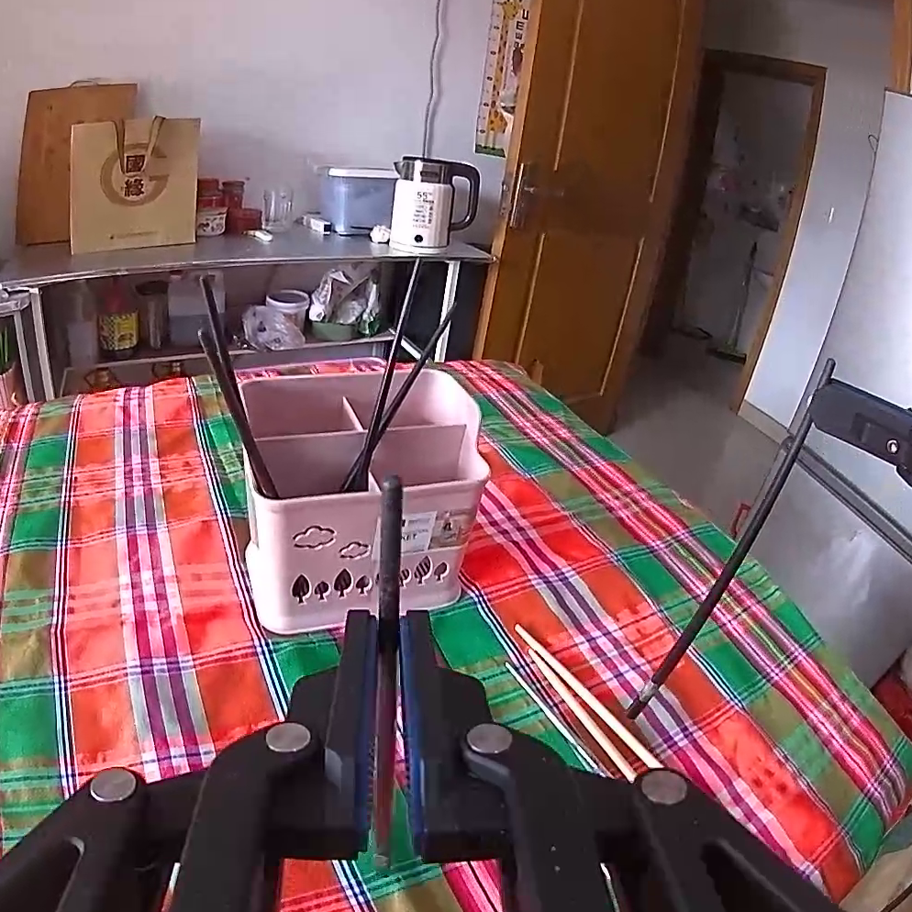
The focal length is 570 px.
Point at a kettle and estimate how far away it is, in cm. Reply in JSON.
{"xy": [421, 226], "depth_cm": 126.6}
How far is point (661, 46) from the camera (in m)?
1.227
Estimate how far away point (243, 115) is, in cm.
131.2
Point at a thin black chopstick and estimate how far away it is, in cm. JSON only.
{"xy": [364, 457], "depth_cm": 35.0}
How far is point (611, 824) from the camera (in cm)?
6.5
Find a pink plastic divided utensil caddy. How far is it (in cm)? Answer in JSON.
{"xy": [314, 540], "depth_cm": 33.4}
